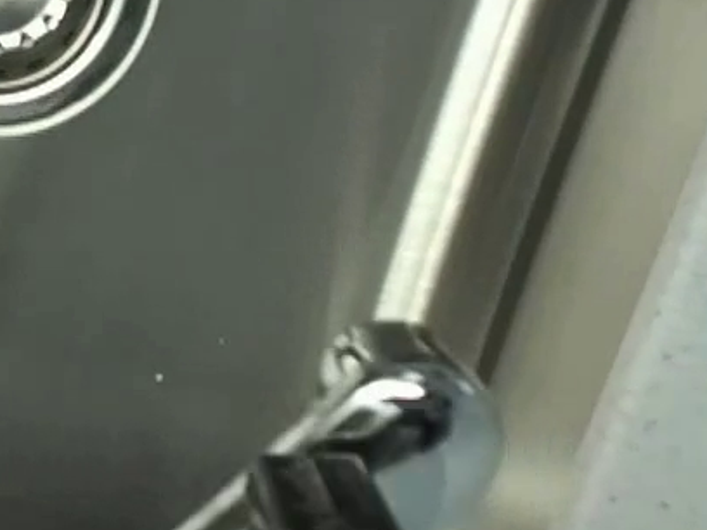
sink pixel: [168, 253]
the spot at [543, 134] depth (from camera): 18.2 inches
